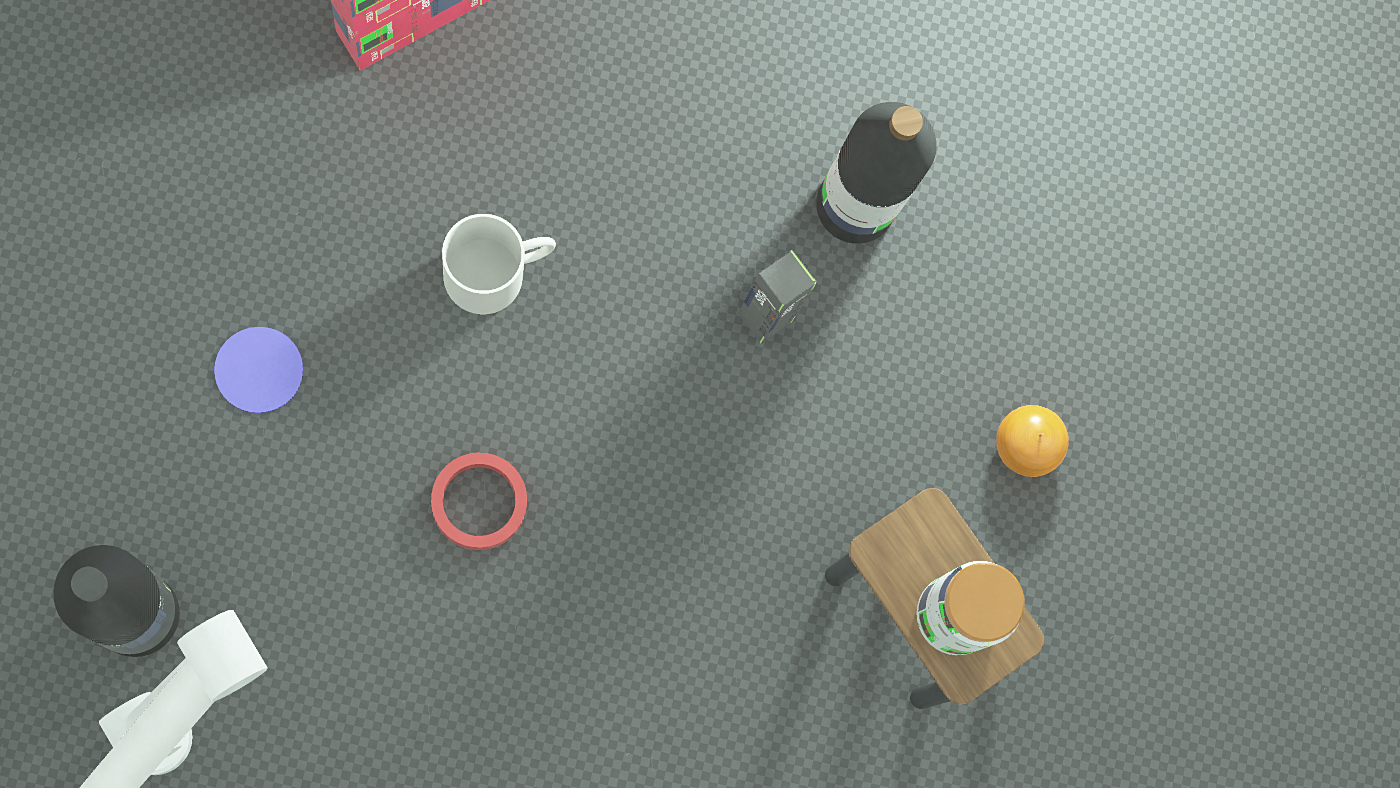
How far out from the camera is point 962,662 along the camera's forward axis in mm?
2306

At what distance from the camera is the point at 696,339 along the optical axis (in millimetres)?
2528

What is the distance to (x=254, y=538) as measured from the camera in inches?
96.23

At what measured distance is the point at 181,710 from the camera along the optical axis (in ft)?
6.95

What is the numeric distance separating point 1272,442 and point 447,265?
0.92 meters

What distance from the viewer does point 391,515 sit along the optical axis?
2462 mm

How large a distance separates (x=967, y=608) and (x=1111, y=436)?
454mm

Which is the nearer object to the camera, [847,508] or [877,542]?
[877,542]

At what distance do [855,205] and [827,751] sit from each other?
1.873ft

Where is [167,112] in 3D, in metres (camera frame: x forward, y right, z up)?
(2.518, -0.571, 0.302)

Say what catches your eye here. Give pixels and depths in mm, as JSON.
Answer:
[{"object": "mug", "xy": [487, 262], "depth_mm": 2517}, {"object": "jar", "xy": [970, 608], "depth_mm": 2173}]

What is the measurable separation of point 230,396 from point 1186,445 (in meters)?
1.03

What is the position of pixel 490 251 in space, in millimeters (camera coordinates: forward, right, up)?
(2519, -225, 153)

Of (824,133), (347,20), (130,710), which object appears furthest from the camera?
(824,133)

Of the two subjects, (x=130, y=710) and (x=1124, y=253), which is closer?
(x=130, y=710)

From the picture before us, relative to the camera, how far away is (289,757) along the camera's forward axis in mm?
2407

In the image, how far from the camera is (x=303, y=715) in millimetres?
2416

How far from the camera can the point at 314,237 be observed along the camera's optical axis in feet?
8.23
